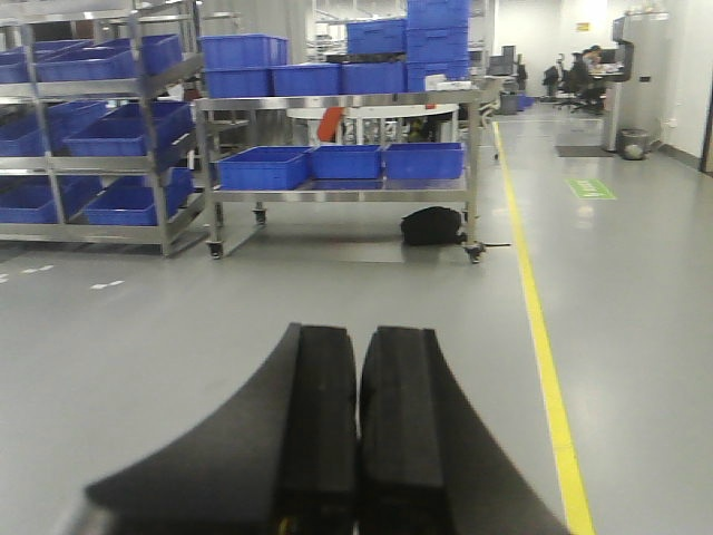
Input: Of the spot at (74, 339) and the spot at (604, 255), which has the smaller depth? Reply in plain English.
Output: I'd say the spot at (74, 339).
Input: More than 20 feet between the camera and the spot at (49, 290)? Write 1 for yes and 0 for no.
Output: 0
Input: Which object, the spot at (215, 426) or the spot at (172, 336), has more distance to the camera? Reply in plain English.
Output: The spot at (172, 336) sits farther back.
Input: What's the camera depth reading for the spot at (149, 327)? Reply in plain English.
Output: Its depth is about 8 feet.
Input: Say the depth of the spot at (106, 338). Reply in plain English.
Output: It's 7 feet away.
